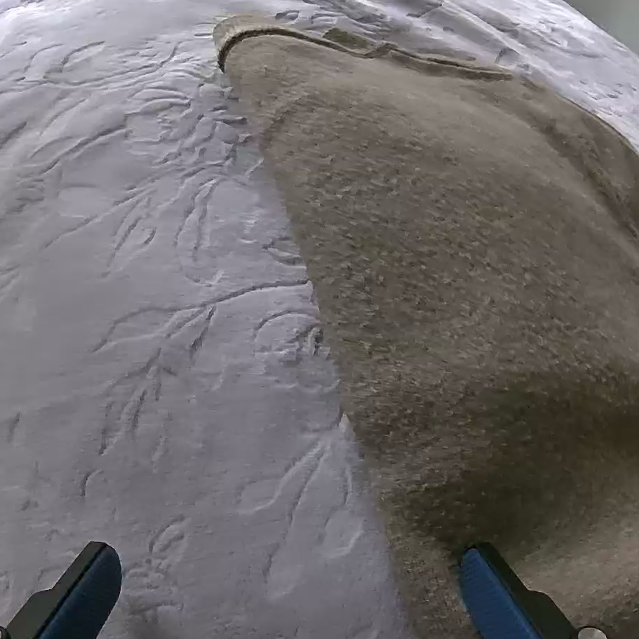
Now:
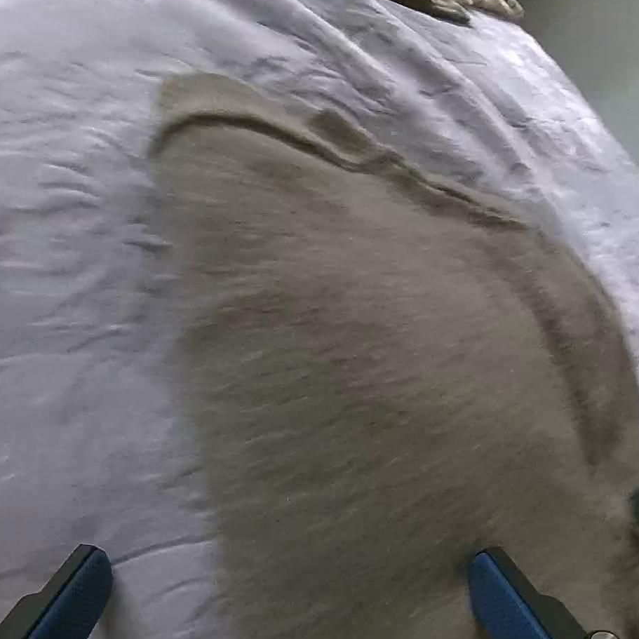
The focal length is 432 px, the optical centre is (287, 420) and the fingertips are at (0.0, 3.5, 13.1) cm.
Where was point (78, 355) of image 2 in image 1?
[189, 179]
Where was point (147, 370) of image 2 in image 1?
[243, 184]
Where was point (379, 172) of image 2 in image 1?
[382, 56]
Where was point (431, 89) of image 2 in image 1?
[417, 12]
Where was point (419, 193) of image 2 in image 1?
[415, 64]
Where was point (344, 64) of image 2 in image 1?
[341, 6]
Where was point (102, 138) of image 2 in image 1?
[182, 71]
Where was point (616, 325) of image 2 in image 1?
[629, 149]
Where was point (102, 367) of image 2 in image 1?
[209, 184]
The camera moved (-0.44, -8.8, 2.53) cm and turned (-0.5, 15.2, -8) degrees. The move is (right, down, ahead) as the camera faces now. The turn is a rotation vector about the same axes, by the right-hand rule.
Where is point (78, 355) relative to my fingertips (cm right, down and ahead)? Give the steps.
Same point in image 1: (189, 179)
Lens distortion: too large to triangulate
Depth ≈ 11.1 cm
Right of the camera ≈ -5.9 cm
Down from the camera ≈ -1.9 cm
From the fingertips = (right, down, depth) − fingertips = (-5.9, -1.9, 11.1) − (0.0, 3.5, 13.1) = (-5.9, -5.4, -2.0) cm
Between the fingers? no
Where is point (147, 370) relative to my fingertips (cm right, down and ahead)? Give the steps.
Same point in image 1: (243, 184)
Lens distortion: too large to triangulate
Depth ≈ 11.9 cm
Right of the camera = (x − centre x) × depth / focal length = (147 − 287) × 11.9 / 432 = -3.9 cm
Down from the camera = (y − centre y) × depth / focal length = (370 − 420) × 11.9 / 432 = -1.4 cm
From the fingertips = (right, down, depth) − fingertips = (-3.9, -1.4, 11.9) − (0.0, 3.5, 13.1) = (-3.9, -4.9, -1.2) cm
Between the fingers? no
